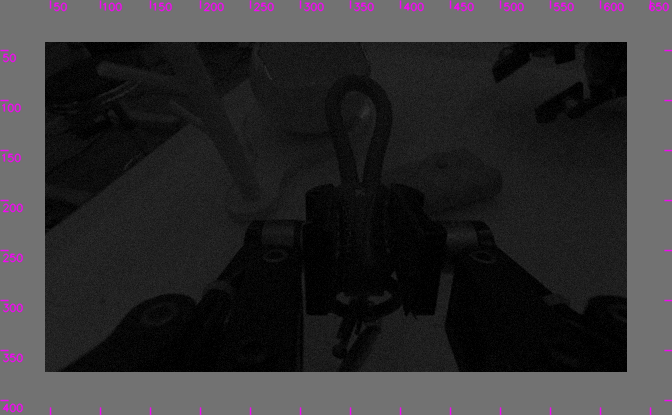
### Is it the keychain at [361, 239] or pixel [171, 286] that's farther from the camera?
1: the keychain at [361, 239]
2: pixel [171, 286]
2

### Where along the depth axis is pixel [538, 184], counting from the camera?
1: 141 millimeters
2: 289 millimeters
2

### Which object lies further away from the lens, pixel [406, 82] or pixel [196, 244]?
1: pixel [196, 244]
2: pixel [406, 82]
2

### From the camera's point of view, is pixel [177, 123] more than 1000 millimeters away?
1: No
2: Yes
2

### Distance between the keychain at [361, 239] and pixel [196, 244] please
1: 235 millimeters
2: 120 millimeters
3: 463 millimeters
1

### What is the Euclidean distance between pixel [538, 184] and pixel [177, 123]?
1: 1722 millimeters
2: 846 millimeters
1

